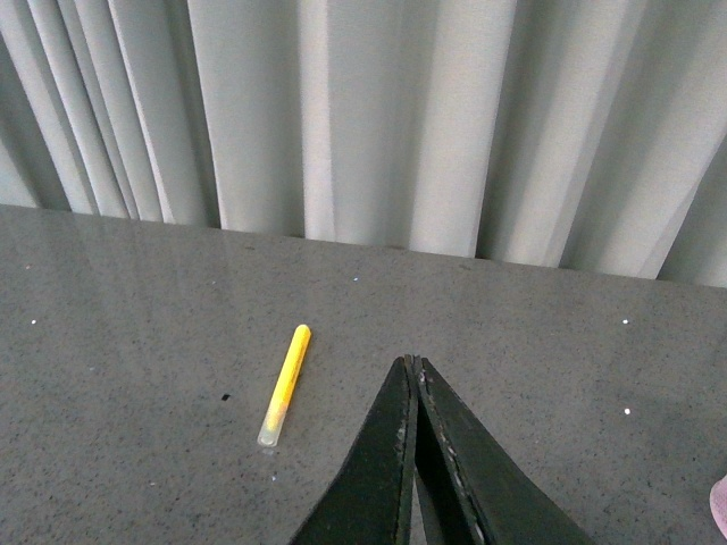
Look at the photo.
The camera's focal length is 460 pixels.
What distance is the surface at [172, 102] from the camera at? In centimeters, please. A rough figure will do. 55 centimeters.
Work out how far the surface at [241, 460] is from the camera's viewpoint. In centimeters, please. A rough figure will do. 34 centimeters.
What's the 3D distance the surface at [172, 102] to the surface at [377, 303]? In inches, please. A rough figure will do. 14 inches.
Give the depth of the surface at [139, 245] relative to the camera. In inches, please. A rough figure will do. 23 inches.
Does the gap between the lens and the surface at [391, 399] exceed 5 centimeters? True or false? True.
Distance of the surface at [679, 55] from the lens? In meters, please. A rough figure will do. 0.46 meters.
